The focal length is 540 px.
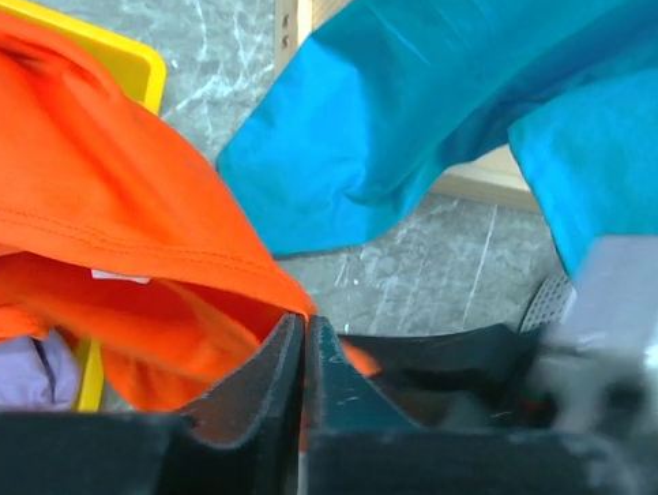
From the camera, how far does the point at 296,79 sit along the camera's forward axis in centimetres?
45.6

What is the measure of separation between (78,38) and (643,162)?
0.368 meters

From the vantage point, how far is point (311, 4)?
1.601 feet

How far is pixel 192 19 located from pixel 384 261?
0.953 ft

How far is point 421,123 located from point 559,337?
32.0 cm

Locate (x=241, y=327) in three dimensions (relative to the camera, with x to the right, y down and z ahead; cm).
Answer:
(-2.8, 2.6, 17.2)

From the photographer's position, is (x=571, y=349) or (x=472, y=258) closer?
(x=571, y=349)

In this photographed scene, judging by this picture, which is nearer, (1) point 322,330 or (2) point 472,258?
(1) point 322,330

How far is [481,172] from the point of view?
0.561 meters

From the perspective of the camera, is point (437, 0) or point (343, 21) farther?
point (343, 21)

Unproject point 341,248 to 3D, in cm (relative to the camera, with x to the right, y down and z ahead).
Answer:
(1.2, 0.2, 51.9)

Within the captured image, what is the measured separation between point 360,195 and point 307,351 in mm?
381

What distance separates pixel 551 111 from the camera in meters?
0.291

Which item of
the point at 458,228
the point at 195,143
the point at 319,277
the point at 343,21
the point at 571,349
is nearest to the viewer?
the point at 571,349

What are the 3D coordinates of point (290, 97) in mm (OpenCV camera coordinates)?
(-32, -127, 455)

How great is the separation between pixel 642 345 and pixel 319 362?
66 mm

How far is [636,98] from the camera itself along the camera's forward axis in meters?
0.268

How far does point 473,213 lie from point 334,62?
0.259 m

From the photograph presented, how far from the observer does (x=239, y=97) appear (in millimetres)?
497

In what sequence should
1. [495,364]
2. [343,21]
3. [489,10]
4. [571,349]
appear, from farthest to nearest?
1. [343,21]
2. [489,10]
3. [495,364]
4. [571,349]

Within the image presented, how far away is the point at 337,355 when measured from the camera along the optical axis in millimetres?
109

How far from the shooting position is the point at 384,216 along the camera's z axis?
0.492 meters

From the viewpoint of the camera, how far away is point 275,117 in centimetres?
45.5
